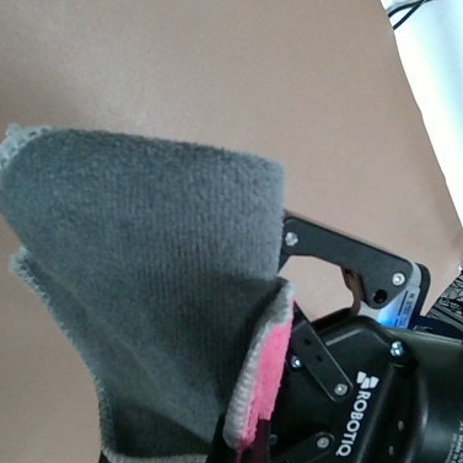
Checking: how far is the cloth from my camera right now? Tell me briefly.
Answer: Around 15.4 cm.
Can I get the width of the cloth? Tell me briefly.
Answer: About 8.9 cm.
